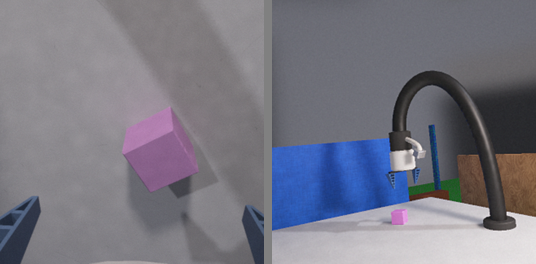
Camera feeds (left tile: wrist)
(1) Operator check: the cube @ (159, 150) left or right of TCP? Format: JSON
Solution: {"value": "right"}
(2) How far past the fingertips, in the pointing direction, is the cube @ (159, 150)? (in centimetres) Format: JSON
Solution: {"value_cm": 8.1}
